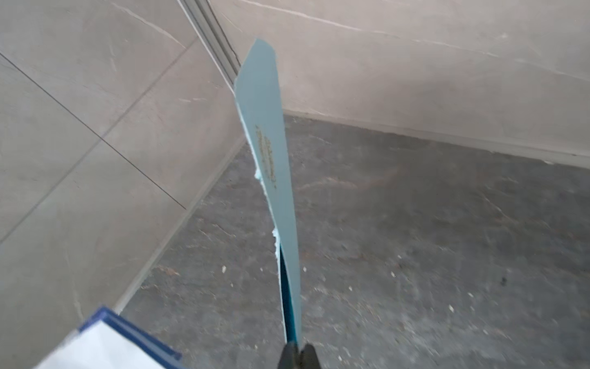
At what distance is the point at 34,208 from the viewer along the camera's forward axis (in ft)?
1.44

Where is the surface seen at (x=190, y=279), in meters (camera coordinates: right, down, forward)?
(-0.178, 0.153, 0.468)

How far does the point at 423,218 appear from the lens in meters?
0.38

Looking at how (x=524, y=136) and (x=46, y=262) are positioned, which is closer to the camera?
(x=524, y=136)

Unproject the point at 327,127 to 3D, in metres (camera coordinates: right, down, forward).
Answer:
(0.064, -0.104, 0.550)

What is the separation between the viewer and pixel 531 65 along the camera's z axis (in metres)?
0.32

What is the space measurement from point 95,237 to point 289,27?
1.630 ft

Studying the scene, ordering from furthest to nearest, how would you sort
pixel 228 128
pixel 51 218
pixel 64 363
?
pixel 228 128 → pixel 51 218 → pixel 64 363

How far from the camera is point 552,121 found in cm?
35.1

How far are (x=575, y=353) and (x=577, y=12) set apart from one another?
308mm

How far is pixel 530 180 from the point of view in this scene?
13.90 inches

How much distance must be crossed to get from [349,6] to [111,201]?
1.671 feet

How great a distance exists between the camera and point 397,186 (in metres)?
0.42

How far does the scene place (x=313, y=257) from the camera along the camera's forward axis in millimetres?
406

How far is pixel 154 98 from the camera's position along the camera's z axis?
54.2cm

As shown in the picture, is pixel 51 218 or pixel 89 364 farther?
pixel 51 218

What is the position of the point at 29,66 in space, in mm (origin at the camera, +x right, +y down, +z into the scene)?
(-373, -154, 405)

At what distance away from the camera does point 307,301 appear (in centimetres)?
37.3

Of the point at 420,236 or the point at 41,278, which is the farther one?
the point at 41,278

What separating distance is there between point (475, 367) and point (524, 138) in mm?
299

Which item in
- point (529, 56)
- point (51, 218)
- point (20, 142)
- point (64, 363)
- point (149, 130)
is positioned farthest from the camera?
point (149, 130)

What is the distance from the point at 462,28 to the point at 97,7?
1.725 feet

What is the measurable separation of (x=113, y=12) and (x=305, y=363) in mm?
578
